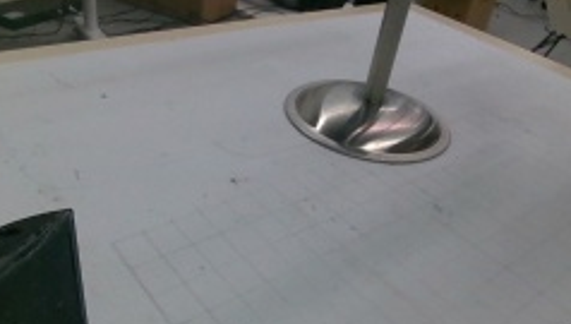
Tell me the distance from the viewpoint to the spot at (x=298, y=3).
253.3cm
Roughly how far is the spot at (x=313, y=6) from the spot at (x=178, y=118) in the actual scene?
220.7cm
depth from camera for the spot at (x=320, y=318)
27.2cm
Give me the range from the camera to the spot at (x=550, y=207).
39.4cm
